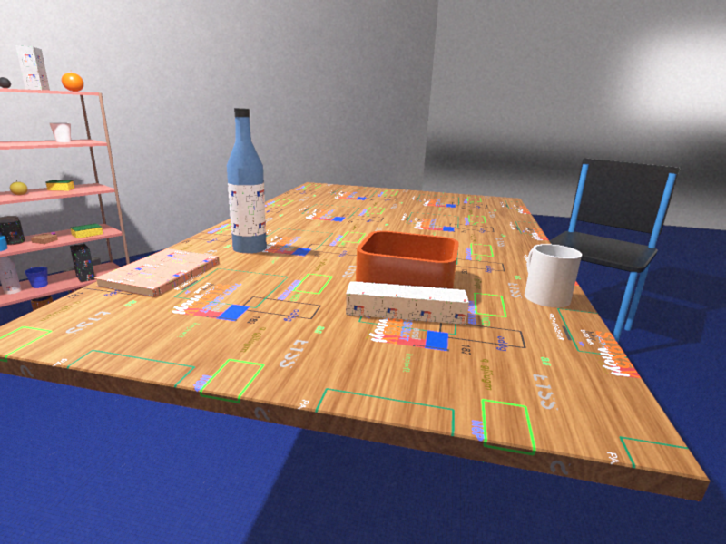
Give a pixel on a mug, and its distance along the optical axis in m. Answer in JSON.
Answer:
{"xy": [552, 275], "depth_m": 0.736}

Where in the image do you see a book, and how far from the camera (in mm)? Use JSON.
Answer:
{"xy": [157, 272], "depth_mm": 793}

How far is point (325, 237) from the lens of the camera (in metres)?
1.099

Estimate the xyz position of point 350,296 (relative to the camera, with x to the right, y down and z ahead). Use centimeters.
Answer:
(-1.9, 3.9, 68.4)

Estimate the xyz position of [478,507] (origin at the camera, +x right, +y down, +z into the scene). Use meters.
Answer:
(0.331, 0.674, 1.237)

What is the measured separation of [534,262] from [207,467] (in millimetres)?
1152

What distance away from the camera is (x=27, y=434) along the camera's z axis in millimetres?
1432

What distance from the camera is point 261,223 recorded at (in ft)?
3.132

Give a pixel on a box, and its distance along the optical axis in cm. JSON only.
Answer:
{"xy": [407, 303], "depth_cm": 67.7}

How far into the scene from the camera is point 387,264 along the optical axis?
75.8 cm

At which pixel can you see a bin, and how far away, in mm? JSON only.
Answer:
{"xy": [407, 267], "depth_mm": 751}

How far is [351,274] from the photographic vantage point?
865 mm

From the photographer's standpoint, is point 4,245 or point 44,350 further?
point 4,245

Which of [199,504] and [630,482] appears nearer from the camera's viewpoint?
[630,482]

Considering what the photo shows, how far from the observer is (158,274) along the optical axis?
785mm

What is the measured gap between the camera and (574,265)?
0.730 metres

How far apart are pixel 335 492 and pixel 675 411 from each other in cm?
136.3

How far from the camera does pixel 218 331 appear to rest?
631mm

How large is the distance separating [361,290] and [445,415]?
0.877ft

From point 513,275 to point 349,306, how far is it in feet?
1.291
